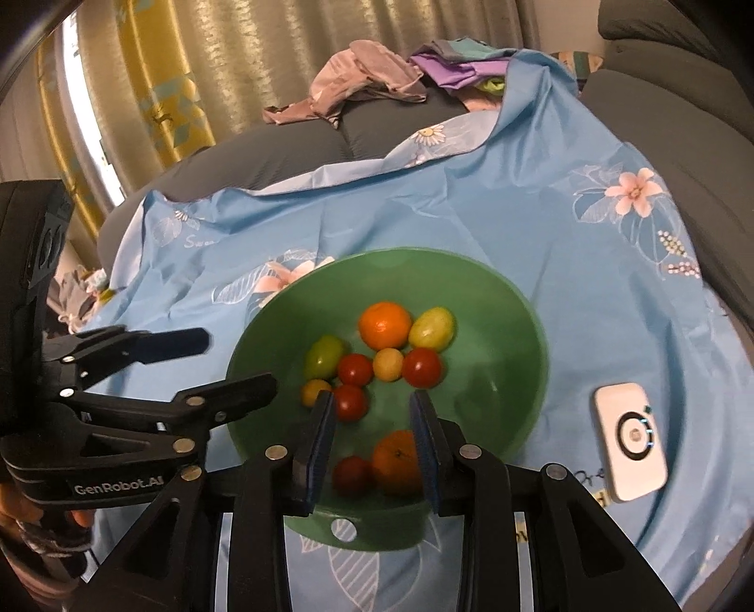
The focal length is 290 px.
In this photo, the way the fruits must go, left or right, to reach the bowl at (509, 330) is right.
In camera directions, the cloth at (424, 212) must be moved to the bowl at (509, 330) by 2 cm right, 17 cm down and 23 cm back.
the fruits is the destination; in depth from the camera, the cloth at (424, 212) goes closer
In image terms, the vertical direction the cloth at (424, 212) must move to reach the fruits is down.
